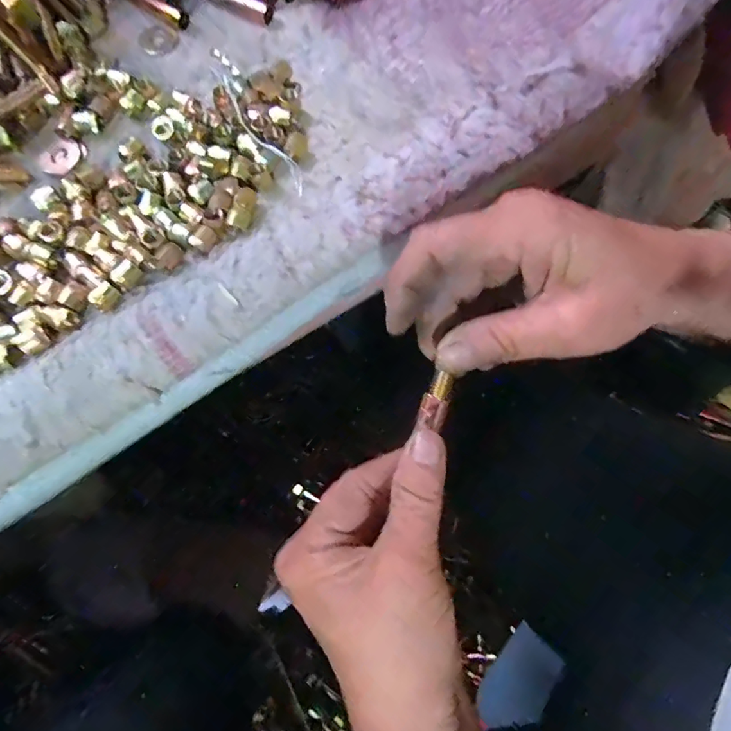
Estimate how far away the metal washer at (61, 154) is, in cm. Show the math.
Opposite edges: (44, 172), (76, 140)
Physical span ≈ 2.7 cm
Apparent span = √((76 - 44)² + (172 - 140)²) = 45 px
Focal length ≈ 490 px
Distance = focal length · physical span / apparent span = 490 · 2.7 / 45 = 29.4 cm
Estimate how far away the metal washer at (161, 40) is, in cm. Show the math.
Opposite edges: (137, 41), (179, 40)
Physical span ≈ 2.8 cm
Apparent span = √((179 - 137)² + (41 - 40)²) = 42 px
Distance = focal length · physical span / apparent span = 490 · 2.8 / 42 = 32.7 cm
